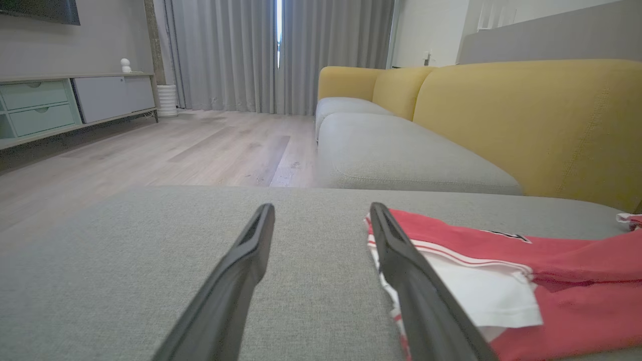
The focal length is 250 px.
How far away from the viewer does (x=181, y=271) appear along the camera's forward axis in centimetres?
24.3

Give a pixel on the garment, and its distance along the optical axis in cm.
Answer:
(526,271), 23.0 cm

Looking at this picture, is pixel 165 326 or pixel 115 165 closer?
pixel 165 326

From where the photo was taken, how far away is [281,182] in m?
1.372

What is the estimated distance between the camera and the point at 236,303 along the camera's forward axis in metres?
0.064

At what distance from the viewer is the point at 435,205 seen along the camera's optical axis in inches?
15.93

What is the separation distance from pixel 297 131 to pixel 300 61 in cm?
135.2

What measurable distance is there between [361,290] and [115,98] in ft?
8.593

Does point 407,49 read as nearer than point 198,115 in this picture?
Yes

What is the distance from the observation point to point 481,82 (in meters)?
0.954

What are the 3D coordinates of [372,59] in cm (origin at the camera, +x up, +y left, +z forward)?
(182.1, -71.3, 333.7)

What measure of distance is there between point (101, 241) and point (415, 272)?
0.363 metres

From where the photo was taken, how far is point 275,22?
3.152 meters

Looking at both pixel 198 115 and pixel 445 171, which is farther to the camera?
pixel 198 115

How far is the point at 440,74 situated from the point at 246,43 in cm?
288.6

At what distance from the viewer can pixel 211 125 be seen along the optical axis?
8.524ft

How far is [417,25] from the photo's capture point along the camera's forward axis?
2337 mm

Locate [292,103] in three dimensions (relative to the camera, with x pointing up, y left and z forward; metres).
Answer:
(1.295, 0.415, 3.568)
